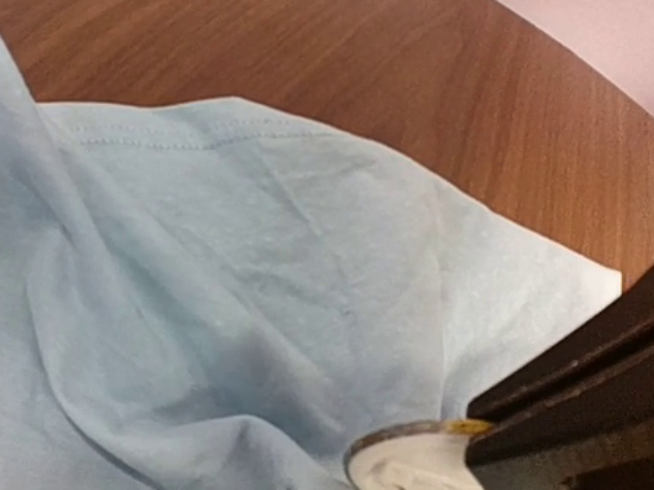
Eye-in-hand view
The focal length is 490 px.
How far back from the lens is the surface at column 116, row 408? 0.111 m
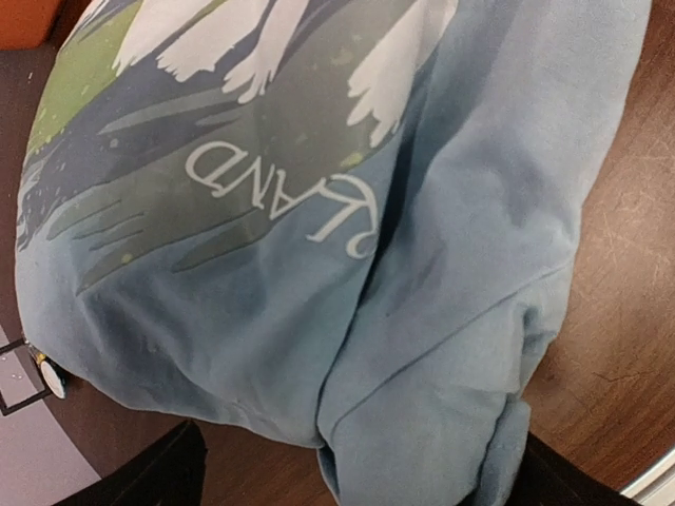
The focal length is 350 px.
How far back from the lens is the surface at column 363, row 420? 0.093 m
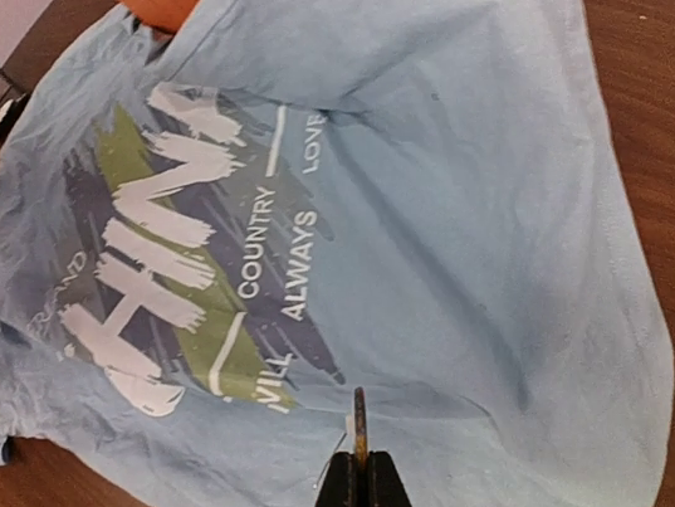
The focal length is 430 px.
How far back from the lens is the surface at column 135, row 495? 0.222 m
